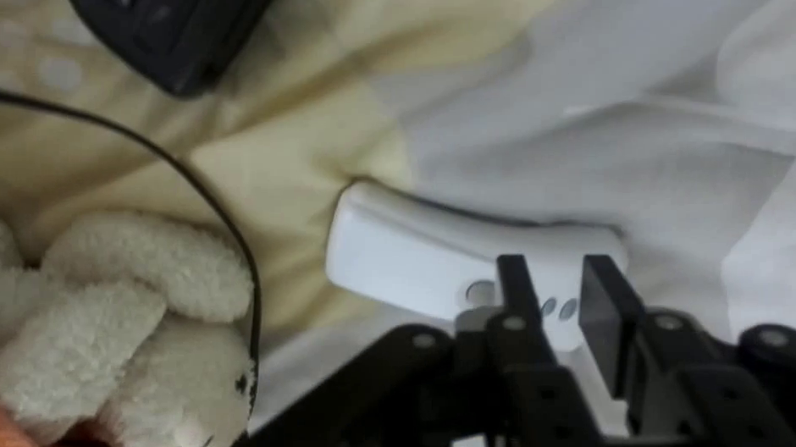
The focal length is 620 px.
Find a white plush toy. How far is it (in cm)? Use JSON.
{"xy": [170, 349], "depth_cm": 24.2}
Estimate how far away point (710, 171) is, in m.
0.268
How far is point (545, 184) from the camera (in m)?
0.260
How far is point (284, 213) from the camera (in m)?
0.258
